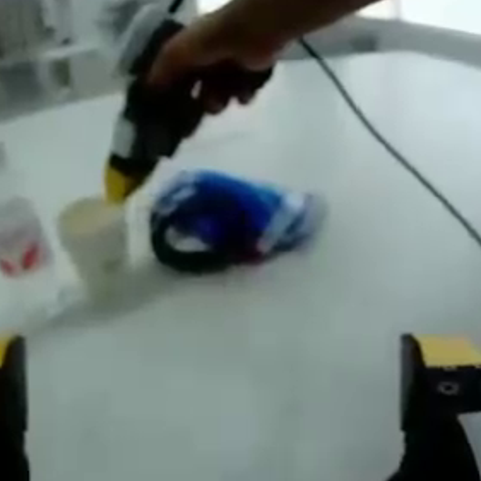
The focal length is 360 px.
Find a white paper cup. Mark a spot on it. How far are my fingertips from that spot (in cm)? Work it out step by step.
Where the fingertips would meet: pixel (200, 328), depth ≈ 12.4 cm
White paper cup: pixel (93, 230), depth ≈ 31.1 cm
Forward = object depth - fingertip depth = 31.1 - 12.4 = 18.7 cm
Right of the fingertips ≈ -9.9 cm
Down from the fingertips ≈ -1.4 cm
Total distance = sqrt(forward^2 + right^2 + down^2) = sqrt(18.7^2 + (-9.9)^2 + (-1.4)^2) = 21.2 cm
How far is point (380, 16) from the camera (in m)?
2.386
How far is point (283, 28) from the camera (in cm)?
23.7
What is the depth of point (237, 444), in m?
0.206
